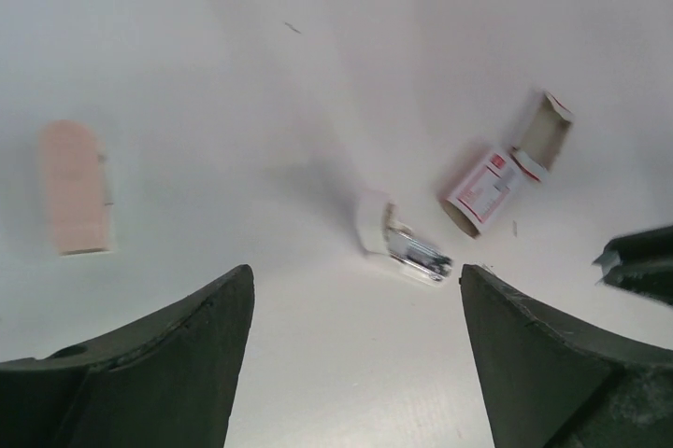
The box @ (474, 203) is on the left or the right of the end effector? Right, no doubt.
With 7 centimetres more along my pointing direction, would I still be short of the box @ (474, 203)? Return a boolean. true
